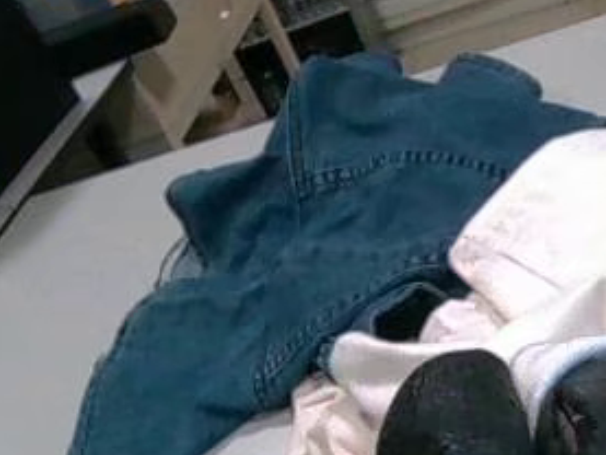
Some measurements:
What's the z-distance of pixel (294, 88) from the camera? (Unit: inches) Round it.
The depth is 23in.
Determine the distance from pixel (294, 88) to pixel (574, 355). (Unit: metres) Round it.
Best guess: 0.50m.
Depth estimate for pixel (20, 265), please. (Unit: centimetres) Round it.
Maybe 78cm.
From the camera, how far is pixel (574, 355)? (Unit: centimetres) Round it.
I'd estimate 9cm.
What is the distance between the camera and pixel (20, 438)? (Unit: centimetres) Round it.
The depth is 56cm.
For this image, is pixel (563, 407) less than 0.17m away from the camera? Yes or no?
Yes.
